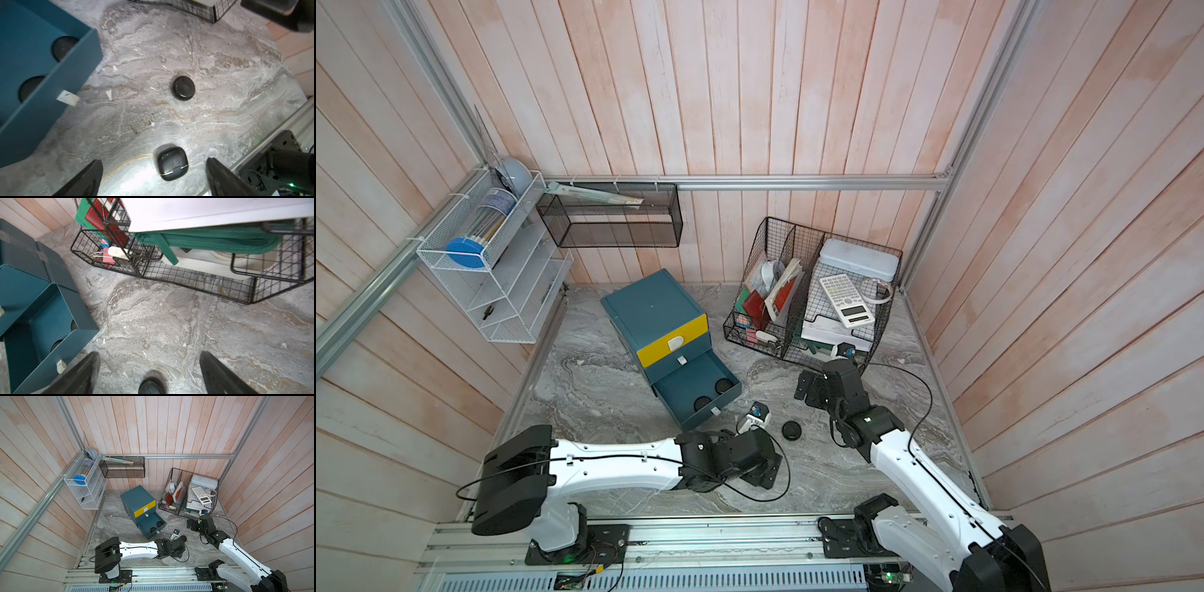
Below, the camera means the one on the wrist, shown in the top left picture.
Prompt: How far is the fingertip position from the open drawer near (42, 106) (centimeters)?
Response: Approximately 13.7cm

